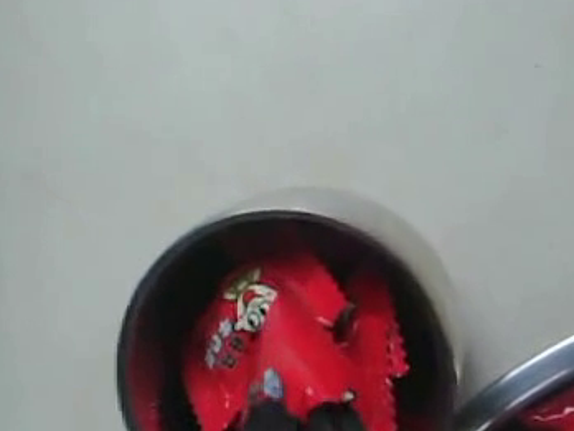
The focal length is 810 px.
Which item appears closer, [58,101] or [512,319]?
[512,319]

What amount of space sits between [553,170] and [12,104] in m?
0.16

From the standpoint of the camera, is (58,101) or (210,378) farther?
(58,101)

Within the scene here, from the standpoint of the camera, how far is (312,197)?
0.773 feet

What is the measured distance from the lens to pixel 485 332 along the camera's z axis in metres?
0.23

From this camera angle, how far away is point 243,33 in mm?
241

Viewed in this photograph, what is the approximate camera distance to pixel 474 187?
0.23 m

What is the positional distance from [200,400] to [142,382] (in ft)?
0.06

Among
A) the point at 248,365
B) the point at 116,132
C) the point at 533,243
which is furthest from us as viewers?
the point at 116,132

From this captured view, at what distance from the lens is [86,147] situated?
0.818 ft

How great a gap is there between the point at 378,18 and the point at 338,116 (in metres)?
0.03

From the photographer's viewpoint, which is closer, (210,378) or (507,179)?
(210,378)

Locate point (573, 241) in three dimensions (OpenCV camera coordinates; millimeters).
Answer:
(80, 7, 226)

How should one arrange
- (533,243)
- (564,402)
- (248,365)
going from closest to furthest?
(248,365) < (564,402) < (533,243)

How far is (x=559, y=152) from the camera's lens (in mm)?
226

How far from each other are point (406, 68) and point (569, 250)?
0.226 feet

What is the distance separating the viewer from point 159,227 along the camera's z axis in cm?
24.6

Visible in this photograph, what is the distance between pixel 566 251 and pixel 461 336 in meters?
0.04

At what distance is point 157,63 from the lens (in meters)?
0.25

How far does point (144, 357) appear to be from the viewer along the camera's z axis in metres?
0.17

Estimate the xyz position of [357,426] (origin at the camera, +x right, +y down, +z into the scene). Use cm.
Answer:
(0.9, 2.8, 10.6)

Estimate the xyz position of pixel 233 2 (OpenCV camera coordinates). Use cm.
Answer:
(-1.6, -6.2, 24.2)

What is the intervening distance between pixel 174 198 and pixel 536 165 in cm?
10.6
